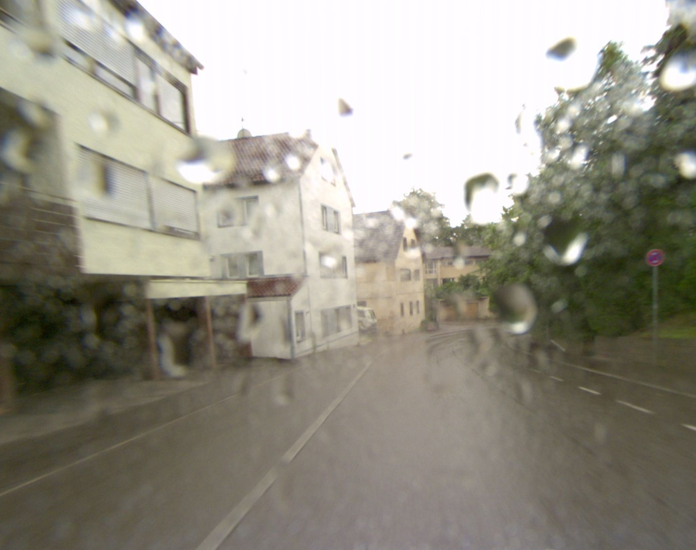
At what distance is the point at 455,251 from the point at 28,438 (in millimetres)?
67314

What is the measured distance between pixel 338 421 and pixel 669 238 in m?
10.8

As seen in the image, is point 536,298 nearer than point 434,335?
Yes

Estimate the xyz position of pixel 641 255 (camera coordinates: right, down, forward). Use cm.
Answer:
(902, -63, 1270)

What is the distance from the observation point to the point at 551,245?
16.2 m

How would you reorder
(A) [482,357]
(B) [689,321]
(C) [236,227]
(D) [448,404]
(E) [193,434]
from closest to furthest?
(E) [193,434] → (D) [448,404] → (B) [689,321] → (A) [482,357] → (C) [236,227]

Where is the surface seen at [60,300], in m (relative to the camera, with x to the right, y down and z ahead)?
(-7.42, 0.78, 12.70)

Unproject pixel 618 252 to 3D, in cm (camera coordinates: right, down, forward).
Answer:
(802, -67, 1233)

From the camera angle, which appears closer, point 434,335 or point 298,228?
point 298,228

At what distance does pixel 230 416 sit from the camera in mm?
8380

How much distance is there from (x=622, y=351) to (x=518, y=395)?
21.6ft

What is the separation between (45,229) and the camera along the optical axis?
7.70m

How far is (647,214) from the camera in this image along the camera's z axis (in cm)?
1234

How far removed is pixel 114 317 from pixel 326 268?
35.5 ft

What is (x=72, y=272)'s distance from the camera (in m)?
8.01

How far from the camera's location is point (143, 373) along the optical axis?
42.0ft

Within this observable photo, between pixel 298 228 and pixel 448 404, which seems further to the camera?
pixel 298 228

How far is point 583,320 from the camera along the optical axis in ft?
53.4

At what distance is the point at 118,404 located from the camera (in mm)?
10382

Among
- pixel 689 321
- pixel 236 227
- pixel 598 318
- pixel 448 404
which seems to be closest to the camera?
pixel 448 404

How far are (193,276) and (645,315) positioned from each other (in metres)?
13.2

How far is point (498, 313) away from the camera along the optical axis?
61342 millimetres

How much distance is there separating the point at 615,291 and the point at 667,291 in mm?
1426
